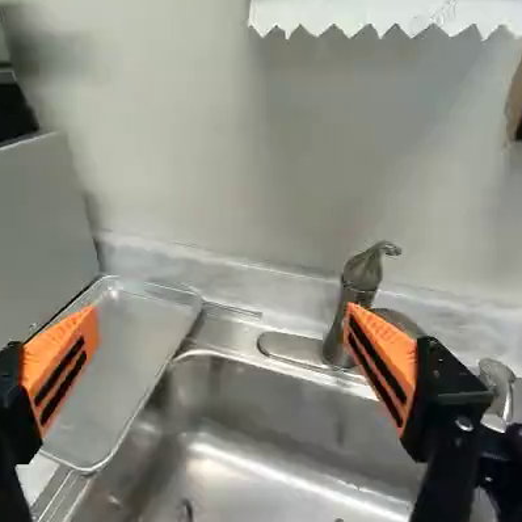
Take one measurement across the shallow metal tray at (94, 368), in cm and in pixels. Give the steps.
Real span ≈ 31.1 cm
Edges: (43, 452), (148, 282)
Span in pixels = √((148 − 43)² + (452 − 282)²) = 200 px
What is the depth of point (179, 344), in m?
0.50
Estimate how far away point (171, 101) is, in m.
0.48
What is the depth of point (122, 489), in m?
0.40
